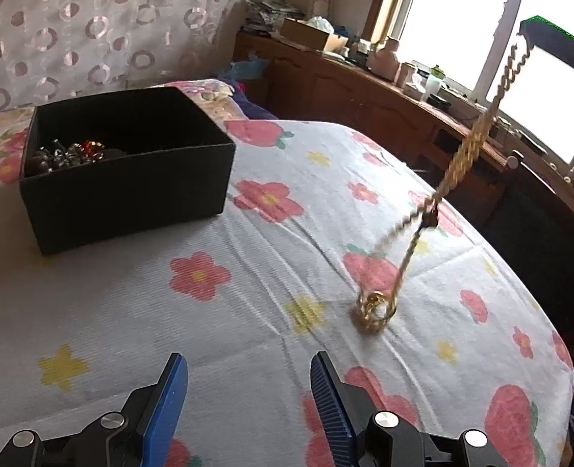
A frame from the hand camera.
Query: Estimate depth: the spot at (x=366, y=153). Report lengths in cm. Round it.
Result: 40 centimetres.
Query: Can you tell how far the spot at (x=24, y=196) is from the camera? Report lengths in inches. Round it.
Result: 5 inches.
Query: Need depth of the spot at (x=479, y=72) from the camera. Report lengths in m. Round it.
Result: 1.32 metres.
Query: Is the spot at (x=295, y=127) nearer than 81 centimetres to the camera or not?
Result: Yes.
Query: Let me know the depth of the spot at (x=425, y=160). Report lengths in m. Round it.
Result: 1.24 metres.
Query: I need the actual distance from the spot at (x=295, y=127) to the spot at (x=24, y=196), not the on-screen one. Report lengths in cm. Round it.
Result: 33 centimetres.
